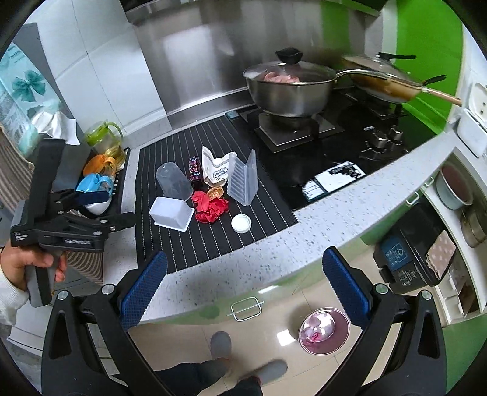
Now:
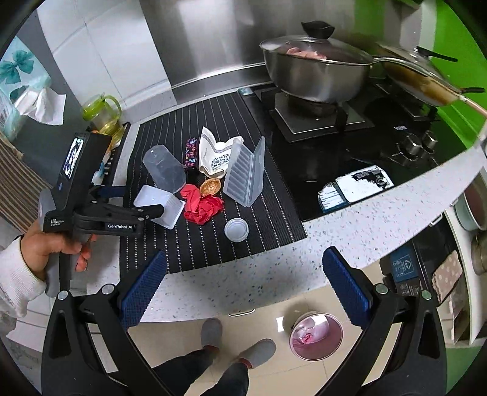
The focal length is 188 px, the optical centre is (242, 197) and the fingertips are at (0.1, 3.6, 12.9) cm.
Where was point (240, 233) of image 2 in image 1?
[245, 226]
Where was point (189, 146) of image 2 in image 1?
[191, 163]
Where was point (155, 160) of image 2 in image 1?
[167, 175]
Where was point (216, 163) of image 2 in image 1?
[216, 174]
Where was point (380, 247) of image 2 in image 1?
[360, 223]
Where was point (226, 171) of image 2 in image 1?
[227, 178]
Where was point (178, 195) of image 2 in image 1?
[189, 201]
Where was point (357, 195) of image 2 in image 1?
[334, 185]
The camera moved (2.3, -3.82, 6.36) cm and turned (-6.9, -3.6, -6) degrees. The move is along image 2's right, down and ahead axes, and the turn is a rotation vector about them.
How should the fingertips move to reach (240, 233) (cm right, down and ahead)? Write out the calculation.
Same point in image 1: (245, 226)
Lens distortion: small
Without the rotation = (245, 226) rotated by (6.9, 3.6, 6) degrees = (255, 204)
Disparity in y = 204 - 233 = -29 px
Pixels from centre = 204 - 197 = 7 px
Depth = (focal length * move down - pixels from centre * move ahead) / disparity = (188 * (-3.82) - 7 * 6.36) / (-29) = (-718.16 - 44.52) / (-29) = -762.68 / (-29) = 26.3 cm
Right of the camera = (x - centre x) * depth / focal length = (240 - 242) * 26.3 / 188 = -0.3 cm
Down from the camera = (y - centre y) * depth / focal length = (233 - 197) * 26.3 / 188 = 5.0 cm
From the fingertips = (right, down, depth) - fingertips = (-0.3, 5.0, 26.3) - (0.1, 3.6, 12.9) = (-0.4, 1.4, 13.4) cm
Between the fingers? no
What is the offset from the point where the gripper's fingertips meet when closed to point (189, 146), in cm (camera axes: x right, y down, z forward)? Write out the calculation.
Same point in image 1: (191, 163)
Lens distortion: too large to triangulate
Depth by eye: about 33.5 cm
Right of the camera: about -10.1 cm
Down from the camera: about -9.7 cm
From the fingertips = (right, down, depth) - fingertips = (-10.1, -9.7, 33.5) - (0.1, 3.6, 12.9) = (-10.2, -13.3, 20.6) cm
Between the fingers? no
